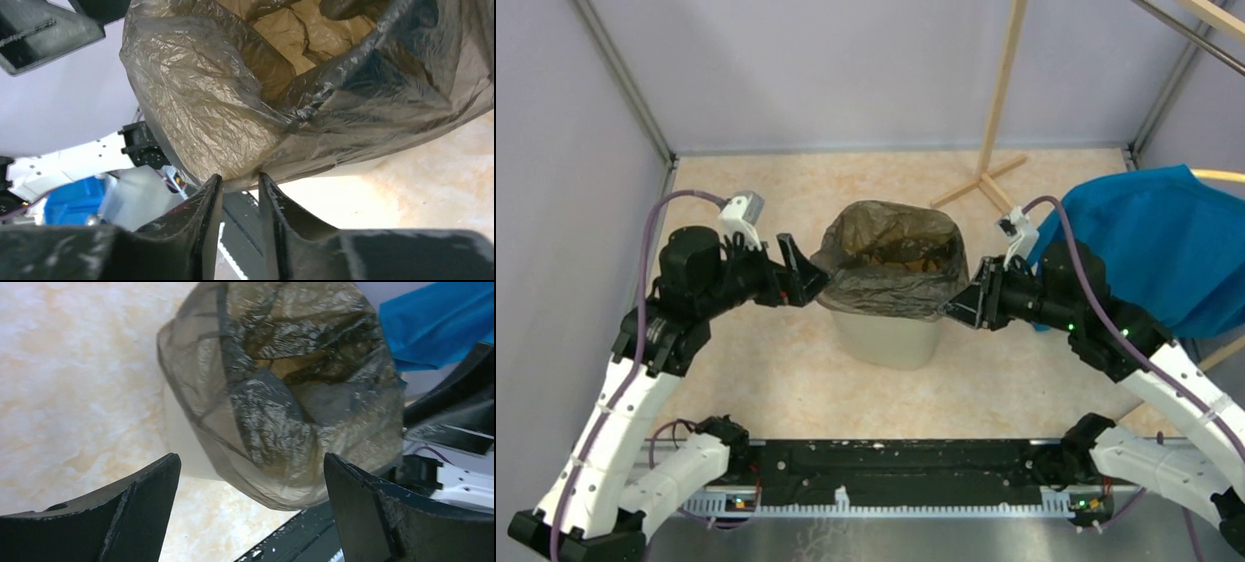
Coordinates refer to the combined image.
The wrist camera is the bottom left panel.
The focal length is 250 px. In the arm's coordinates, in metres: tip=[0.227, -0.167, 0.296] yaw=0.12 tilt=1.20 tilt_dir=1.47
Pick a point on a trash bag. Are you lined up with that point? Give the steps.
Trash bag: pixel (279, 387)
Spot straight below the gripper: (162, 477)
Offset right in the picture ≈ 0.028 m
Offset up in the picture ≈ 0.052 m
Picture right, in the arm's axes = (cos(yaw), sin(yaw)) = (cos(0.12), sin(0.12)) = (0.993, 0.120)
Picture up, in the arm's axes = (-sin(yaw), cos(yaw)) = (-0.120, 0.993)
Move = offset right · picture right + offset up · picture up = 0.028 · (0.993, 0.120) + 0.052 · (-0.120, 0.993) = (0.022, 0.055) m
Target = tip + move = (0.227, -0.167) + (0.022, 0.055) = (0.249, -0.112) m
Distance to move = √(0.022² + 0.055²) = 0.059 m
Lined up (within 0.02 m)? 0.059 ≥ 0.02, so no
